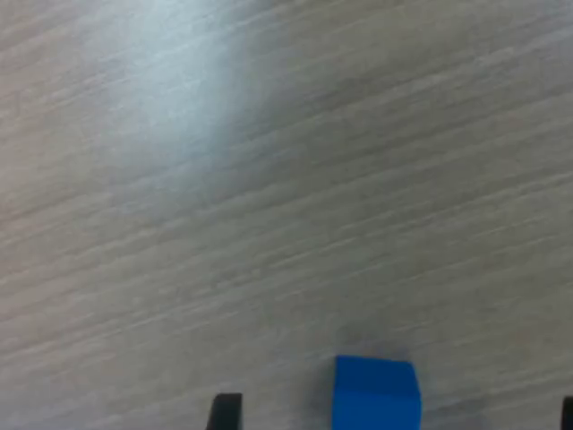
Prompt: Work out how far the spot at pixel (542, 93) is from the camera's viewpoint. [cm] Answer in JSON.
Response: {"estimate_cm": 16.9}

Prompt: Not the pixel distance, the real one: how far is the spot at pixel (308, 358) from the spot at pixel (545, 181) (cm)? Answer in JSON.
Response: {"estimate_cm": 9.6}

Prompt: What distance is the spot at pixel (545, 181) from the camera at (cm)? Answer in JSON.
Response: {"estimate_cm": 17.2}

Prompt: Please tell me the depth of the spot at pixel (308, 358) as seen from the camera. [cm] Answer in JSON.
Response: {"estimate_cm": 18.9}

